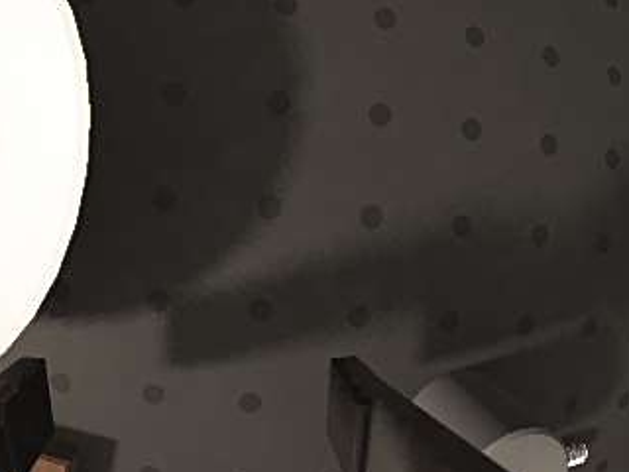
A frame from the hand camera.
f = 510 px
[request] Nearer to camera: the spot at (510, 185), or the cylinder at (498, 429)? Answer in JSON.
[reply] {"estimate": "cylinder at (498, 429)"}
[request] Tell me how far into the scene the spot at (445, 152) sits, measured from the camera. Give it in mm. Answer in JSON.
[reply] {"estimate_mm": 173}
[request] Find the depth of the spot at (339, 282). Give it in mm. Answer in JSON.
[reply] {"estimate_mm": 171}
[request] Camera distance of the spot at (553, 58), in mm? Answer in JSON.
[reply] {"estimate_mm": 177}
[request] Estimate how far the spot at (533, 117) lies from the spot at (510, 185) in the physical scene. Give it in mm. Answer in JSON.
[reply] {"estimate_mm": 28}
